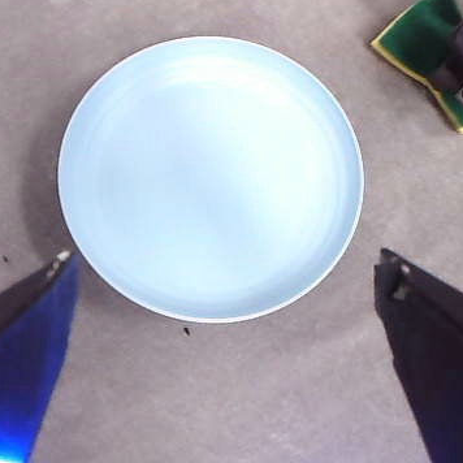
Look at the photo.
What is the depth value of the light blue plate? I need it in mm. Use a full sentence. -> The scene depth at the light blue plate is 407 mm.
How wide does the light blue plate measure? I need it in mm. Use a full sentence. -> The real width of the light blue plate is roughly 200 mm.
